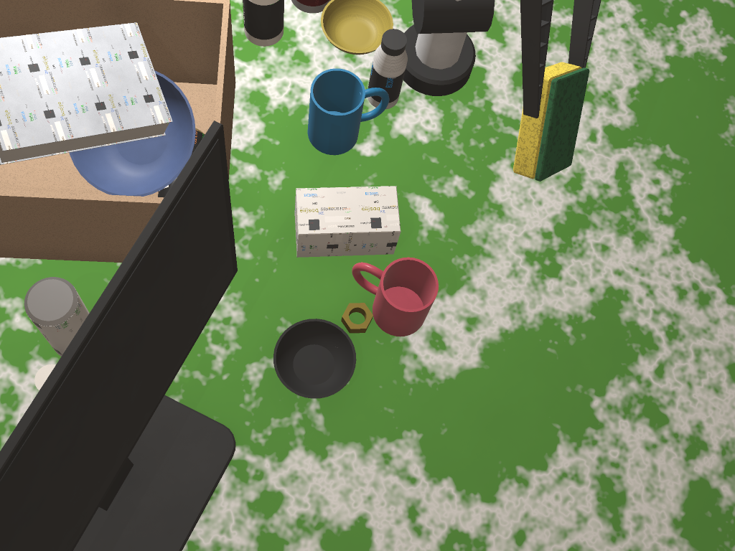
**Which is closest to the camera between the can @ x=55, y=311 and the mug @ x=339, y=99?**
The can

**So which is further, point x=109, y=312 or point x=324, y=223?**
Point x=324, y=223

**Guess how far point x=165, y=409 is from the lens.**
1016 mm

**Calculate the distance from the can @ x=55, y=311 to the nut @ x=359, y=309.**
346 mm

**Could you work out the distance between the box @ x=347, y=221 and the mug @ x=339, y=99?**
190 mm

**Compute the norm of the vector from point x=535, y=261 to point x=334, y=480.**
369 mm

**Point x=165, y=409 from point x=109, y=312, distance?**
386 mm

